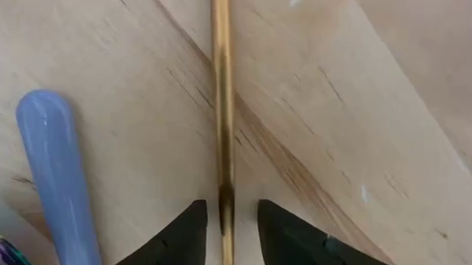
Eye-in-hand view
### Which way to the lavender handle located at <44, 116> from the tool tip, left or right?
left

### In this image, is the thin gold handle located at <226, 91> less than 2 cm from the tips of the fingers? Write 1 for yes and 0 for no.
0

